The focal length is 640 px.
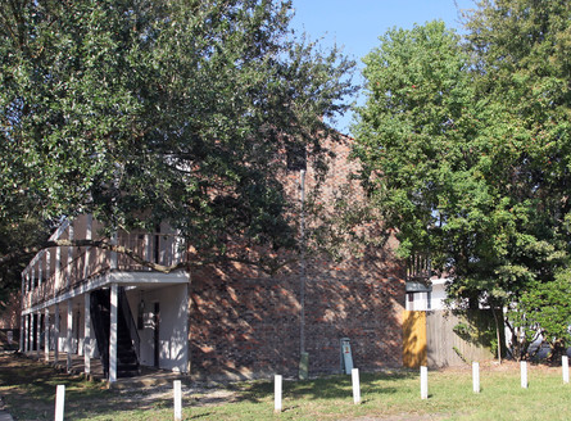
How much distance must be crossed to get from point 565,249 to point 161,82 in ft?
50.3

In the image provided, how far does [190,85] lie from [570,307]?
14.4m

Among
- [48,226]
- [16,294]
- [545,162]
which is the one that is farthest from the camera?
[16,294]

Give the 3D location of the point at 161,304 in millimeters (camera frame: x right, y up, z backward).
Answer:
(-3883, -2939, -19720)

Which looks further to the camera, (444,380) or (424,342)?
(424,342)

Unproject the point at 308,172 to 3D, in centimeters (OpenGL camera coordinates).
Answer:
(72, 120, -2069)

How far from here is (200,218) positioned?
12.0m

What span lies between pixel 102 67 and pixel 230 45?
113 inches

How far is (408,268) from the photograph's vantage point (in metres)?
22.9

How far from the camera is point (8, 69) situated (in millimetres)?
9777

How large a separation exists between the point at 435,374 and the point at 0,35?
15435 mm

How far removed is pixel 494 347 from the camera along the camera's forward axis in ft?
76.7

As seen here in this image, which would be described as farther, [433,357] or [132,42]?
[433,357]

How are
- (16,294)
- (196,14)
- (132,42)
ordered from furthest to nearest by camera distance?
(16,294)
(196,14)
(132,42)

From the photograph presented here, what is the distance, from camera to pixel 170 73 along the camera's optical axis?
10742 millimetres

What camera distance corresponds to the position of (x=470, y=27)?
2199cm

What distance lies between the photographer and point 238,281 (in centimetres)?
1857

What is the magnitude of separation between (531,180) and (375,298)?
6.28 m

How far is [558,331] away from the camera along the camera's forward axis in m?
19.8

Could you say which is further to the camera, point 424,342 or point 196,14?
point 424,342

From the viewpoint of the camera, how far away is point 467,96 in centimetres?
1846

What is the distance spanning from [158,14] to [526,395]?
10.7m

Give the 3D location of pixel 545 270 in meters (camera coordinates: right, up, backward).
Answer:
(8.36, -1.94, -21.28)
